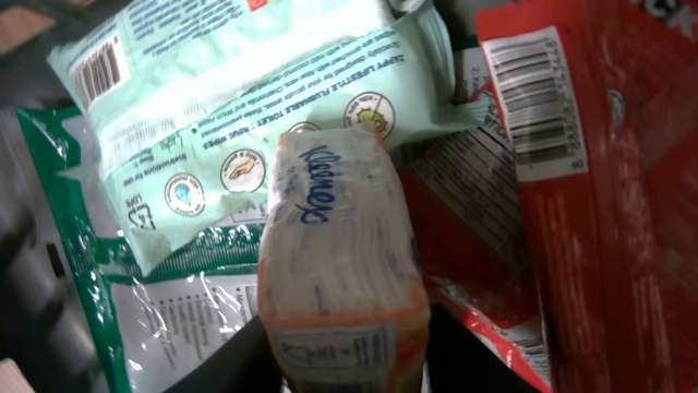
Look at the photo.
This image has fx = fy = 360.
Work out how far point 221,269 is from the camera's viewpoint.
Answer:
13.7 cm
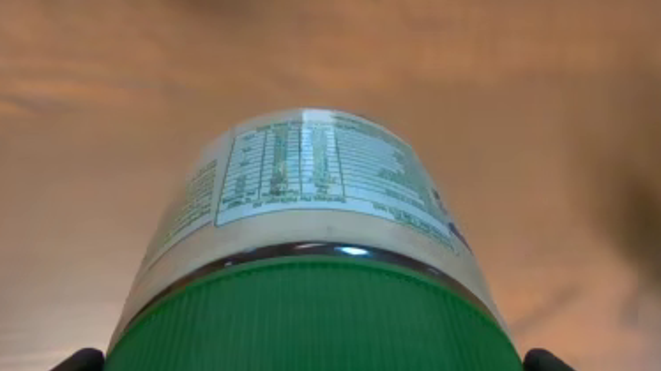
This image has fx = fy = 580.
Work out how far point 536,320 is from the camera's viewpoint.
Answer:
47.6 cm
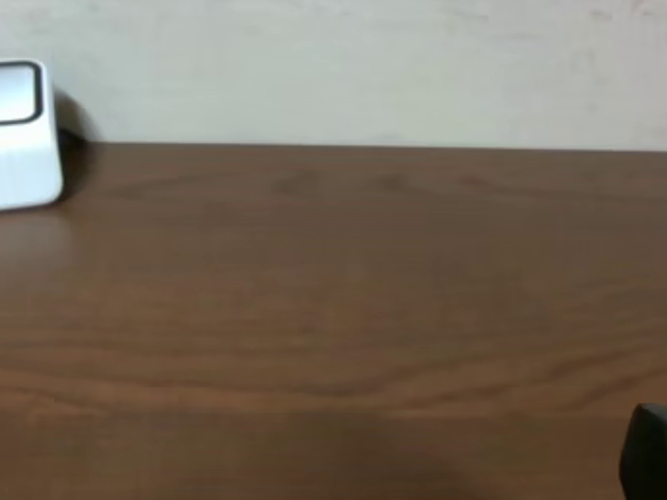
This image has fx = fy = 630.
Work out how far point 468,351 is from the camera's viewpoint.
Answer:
36.6 cm
